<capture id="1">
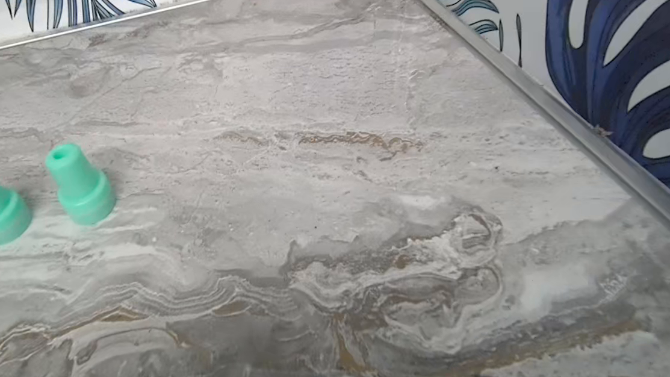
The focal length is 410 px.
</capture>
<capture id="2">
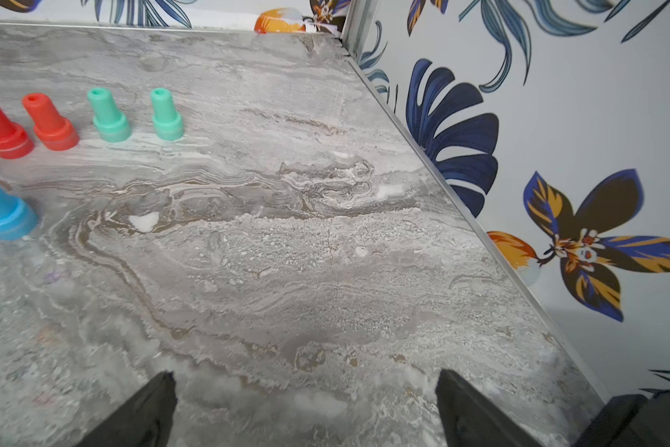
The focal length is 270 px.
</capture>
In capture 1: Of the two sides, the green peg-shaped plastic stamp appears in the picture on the left.
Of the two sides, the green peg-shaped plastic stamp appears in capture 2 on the left.
